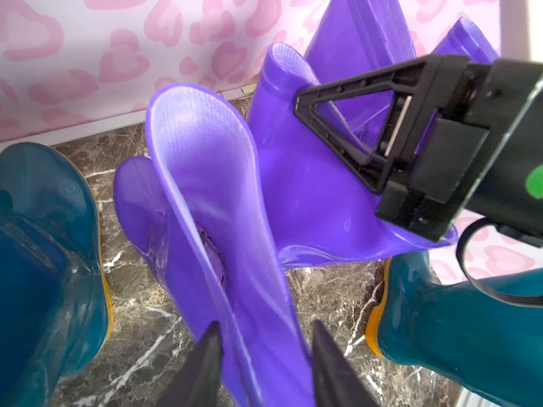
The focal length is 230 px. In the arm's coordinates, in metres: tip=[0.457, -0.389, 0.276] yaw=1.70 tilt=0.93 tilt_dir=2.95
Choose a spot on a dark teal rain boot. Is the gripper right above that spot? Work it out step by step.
Dark teal rain boot: pixel (522, 355)
Going straight down, the gripper lands at: (190, 313)
Offset right in the picture: about 0.312 m
Offset up in the picture: about -0.035 m
Picture right, in the arm's axes = (cos(yaw), sin(yaw)) = (cos(1.70), sin(1.70)) = (-0.129, 0.992)
Picture up, in the arm's axes = (-sin(yaw), cos(yaw)) = (-0.992, -0.129)
Move = offset right * picture right + offset up * picture up = 0.312 * (-0.129, 0.992) + (-0.035) * (-0.992, -0.129) = (-0.006, 0.314) m
Goal = tip + move = (0.457, -0.389) + (-0.006, 0.314) = (0.451, -0.075) m
Length of the move = sqrt((-0.006)^2 + 0.314^2) = 0.314 m
Lined up (within 0.02 m)? 0.314 >= 0.02, so no
